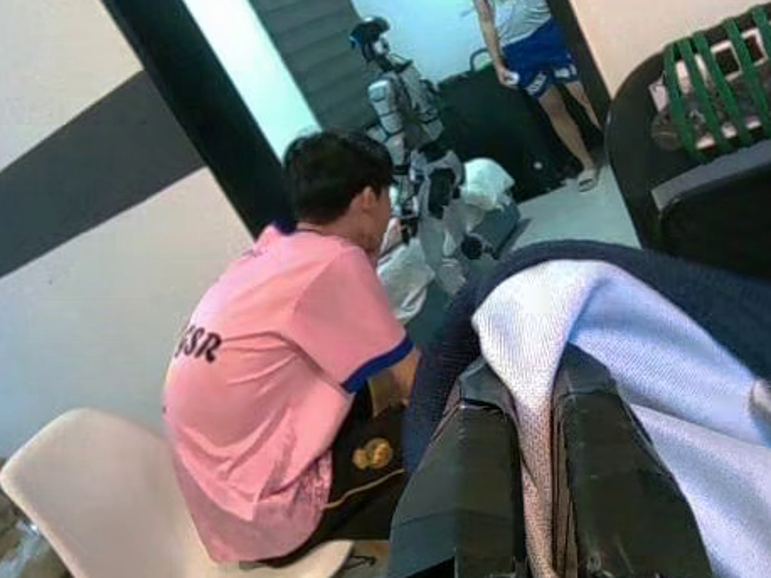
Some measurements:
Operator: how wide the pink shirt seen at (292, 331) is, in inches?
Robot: 10.6
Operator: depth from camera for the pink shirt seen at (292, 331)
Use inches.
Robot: 39.7
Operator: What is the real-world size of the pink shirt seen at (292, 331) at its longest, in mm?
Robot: 485
